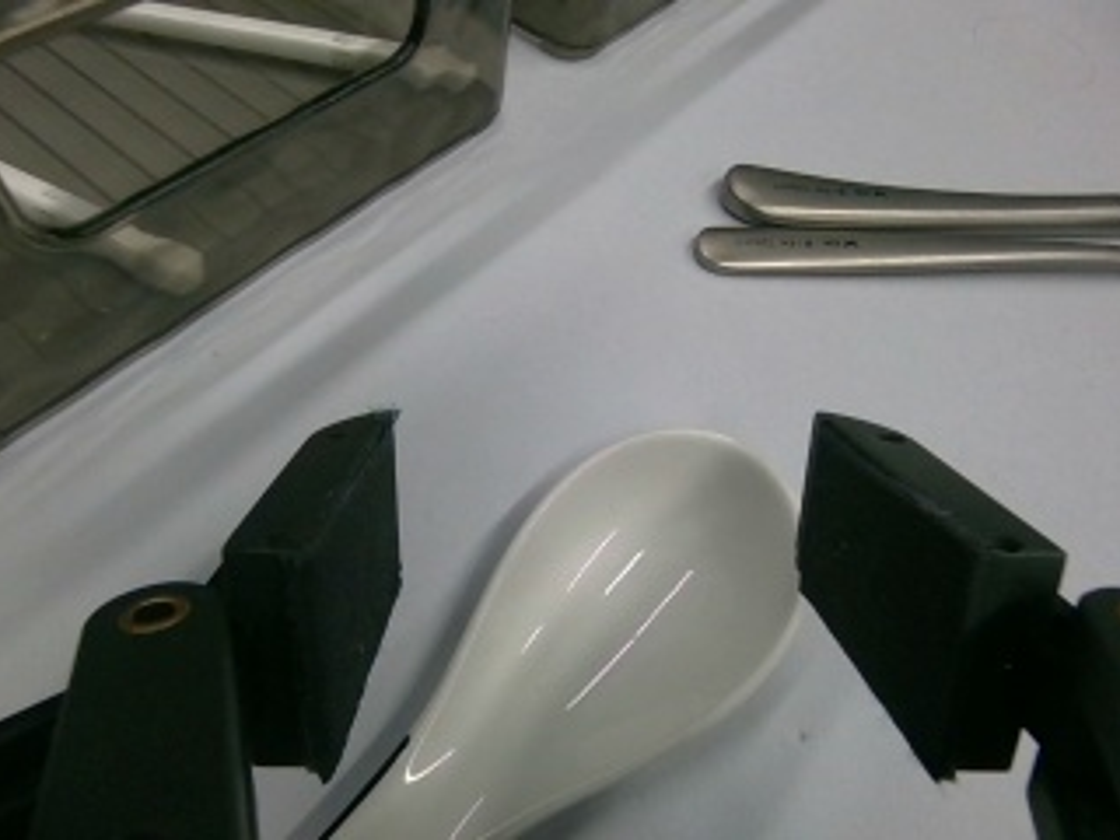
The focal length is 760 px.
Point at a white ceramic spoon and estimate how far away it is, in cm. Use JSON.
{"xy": [624, 638], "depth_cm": 12.7}
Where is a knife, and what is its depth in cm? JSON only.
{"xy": [768, 197], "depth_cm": 18.6}
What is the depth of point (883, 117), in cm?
21.8
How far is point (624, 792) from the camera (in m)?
0.12
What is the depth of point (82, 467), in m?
0.13
